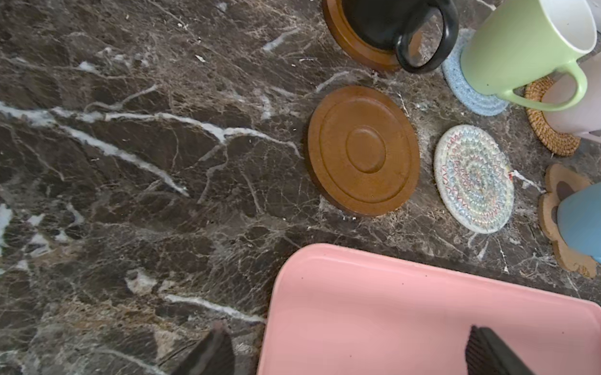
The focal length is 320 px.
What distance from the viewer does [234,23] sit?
0.878 feet

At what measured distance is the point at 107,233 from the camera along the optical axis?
216 millimetres

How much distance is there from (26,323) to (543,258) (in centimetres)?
42.7

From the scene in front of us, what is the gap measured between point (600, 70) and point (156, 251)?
438mm

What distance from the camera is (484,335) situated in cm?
8.4

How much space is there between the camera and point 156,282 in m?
0.218

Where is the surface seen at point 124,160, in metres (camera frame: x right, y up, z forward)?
(-0.110, 0.017, 0.225)

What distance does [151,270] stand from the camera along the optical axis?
0.218 metres

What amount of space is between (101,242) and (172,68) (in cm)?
11.8

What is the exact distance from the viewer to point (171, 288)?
219 mm

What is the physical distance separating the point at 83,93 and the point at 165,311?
139 mm

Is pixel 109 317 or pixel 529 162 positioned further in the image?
pixel 529 162

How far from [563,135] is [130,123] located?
0.475m

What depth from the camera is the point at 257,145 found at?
25.3cm

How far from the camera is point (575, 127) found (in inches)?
13.40

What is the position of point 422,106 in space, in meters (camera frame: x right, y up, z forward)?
(0.126, 0.078, 0.314)

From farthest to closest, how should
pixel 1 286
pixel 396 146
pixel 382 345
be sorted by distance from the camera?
pixel 396 146 → pixel 382 345 → pixel 1 286

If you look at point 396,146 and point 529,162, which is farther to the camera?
point 529,162

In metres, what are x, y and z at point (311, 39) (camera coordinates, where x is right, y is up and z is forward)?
(0.011, 0.126, 0.288)

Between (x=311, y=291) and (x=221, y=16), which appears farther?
(x=221, y=16)

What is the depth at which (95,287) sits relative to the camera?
0.209 metres

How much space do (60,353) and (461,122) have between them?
358mm

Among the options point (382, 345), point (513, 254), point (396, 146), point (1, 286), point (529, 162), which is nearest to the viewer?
point (1, 286)
